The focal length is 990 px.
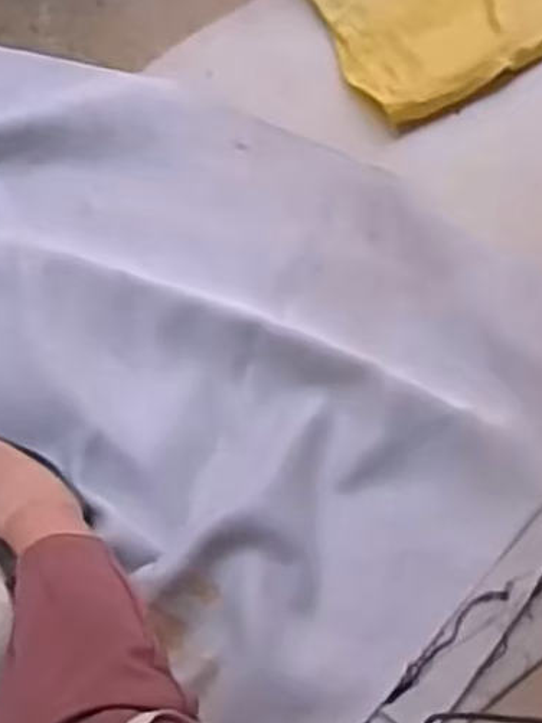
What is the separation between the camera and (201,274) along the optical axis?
1.080m

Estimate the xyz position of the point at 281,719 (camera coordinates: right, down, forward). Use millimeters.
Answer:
(10, 309, 830)

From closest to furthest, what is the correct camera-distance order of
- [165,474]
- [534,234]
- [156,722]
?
[156,722], [165,474], [534,234]

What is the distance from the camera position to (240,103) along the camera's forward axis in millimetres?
1169

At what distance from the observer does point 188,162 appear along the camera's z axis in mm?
1135

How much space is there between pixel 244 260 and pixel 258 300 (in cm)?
5.7

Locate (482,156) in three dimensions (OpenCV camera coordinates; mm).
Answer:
(229, -219, 1132)

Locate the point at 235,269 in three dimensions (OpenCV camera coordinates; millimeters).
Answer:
(-39, -97, 1087)

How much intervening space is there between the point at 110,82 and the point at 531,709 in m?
0.811

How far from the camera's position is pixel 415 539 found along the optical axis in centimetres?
92.1

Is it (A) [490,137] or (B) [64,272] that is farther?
(A) [490,137]

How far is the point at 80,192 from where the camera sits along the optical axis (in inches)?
43.42

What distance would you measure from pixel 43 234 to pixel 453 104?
1.563ft

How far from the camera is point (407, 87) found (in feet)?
3.839

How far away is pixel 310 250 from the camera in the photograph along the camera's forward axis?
1.091 m

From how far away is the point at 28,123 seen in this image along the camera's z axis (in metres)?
1.136

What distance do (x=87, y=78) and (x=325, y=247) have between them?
0.344 m

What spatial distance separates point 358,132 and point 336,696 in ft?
2.047

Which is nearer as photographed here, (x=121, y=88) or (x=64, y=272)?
(x=64, y=272)

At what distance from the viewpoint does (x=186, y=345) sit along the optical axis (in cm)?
99.2

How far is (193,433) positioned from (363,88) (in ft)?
1.507

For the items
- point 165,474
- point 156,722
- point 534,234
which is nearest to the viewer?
point 156,722
